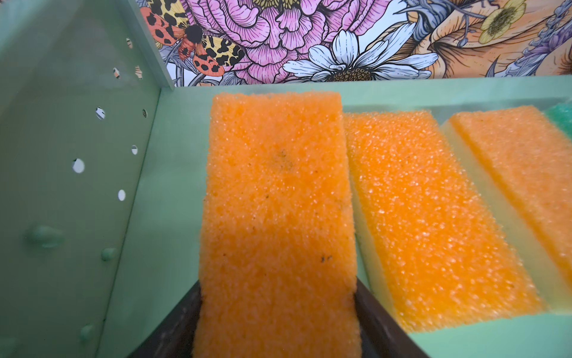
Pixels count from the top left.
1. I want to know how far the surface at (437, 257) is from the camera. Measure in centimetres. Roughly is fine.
about 10 cm
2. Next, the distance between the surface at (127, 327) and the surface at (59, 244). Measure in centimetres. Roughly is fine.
about 5 cm
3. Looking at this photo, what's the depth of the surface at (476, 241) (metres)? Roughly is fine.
about 0.11 m
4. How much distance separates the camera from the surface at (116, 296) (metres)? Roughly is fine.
about 0.10 m
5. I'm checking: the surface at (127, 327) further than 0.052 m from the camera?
yes
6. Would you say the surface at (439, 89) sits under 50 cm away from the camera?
yes
